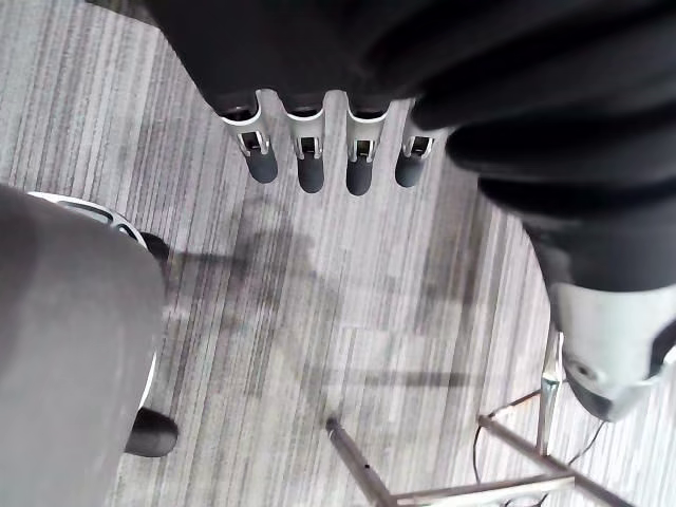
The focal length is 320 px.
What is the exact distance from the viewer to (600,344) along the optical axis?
0.315 ft

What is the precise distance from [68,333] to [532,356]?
3.130 feet

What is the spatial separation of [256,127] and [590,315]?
12.6cm

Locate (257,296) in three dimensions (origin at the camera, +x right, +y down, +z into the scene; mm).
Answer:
(-167, 62, 589)

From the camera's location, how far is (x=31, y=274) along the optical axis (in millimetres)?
104

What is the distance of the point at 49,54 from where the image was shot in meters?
0.46

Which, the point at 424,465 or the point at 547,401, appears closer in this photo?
the point at 547,401

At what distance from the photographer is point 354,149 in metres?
0.15

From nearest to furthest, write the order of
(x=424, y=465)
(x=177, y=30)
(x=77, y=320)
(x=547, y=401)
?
(x=177, y=30) → (x=77, y=320) → (x=547, y=401) → (x=424, y=465)

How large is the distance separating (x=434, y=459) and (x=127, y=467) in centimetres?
61.9

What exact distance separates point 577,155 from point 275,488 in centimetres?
74.5

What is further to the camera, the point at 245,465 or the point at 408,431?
the point at 408,431

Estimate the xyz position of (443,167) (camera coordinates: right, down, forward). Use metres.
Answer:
(0.212, -0.212, 0.716)

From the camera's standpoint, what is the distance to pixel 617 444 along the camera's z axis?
1.02 meters

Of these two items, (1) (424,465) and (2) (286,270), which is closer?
(2) (286,270)

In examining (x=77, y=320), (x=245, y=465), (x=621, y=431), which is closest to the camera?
(x=77, y=320)

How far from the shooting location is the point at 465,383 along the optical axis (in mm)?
766

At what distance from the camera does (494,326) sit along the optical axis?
30.97 inches

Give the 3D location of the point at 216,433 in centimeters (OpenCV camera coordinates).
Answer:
(-23.7, 30.7, 57.6)

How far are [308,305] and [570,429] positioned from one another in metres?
0.89

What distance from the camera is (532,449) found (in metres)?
0.69

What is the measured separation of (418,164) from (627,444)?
1.40 m

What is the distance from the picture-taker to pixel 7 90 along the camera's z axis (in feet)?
1.46
